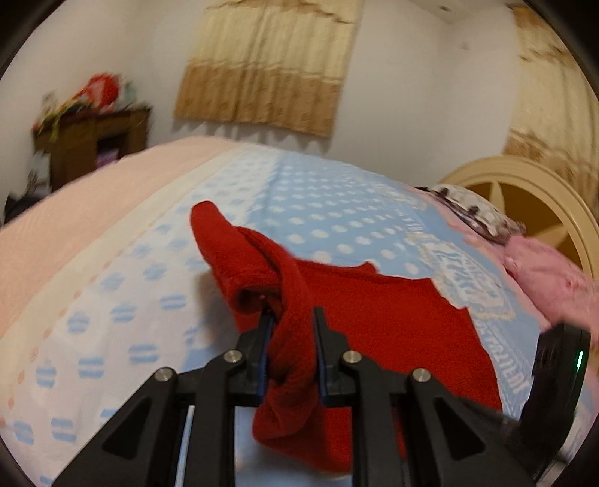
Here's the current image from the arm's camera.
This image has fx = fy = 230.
Give me the direct distance from the spot at x=378, y=311 to point x=260, y=335.
Roughly 21.1 centimetres
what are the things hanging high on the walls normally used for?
they're curtains, used for covering windows to block light and give privacy.
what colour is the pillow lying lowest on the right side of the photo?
pink
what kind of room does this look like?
it looks like a bedroom.
What's the camera depth reading for the spot at x=378, y=311?
Roughly 26.2 centimetres
Figure out whether point x=298, y=79 or point x=448, y=285 is nearer the camera.
Point x=448, y=285
closer to camera: the blue dotted bed cover at x=330, y=210 or point x=380, y=408?
Point x=380, y=408
